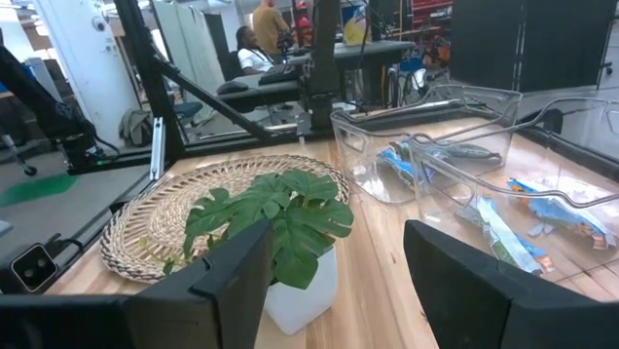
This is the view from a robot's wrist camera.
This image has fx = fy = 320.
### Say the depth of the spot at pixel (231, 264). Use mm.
~71 mm

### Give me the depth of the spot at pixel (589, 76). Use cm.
~440 cm

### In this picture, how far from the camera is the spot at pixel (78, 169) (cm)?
~81 cm

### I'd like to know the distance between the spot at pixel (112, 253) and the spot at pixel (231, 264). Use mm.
~428 mm

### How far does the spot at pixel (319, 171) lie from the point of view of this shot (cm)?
~57 cm

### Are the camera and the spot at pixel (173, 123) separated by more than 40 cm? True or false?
true

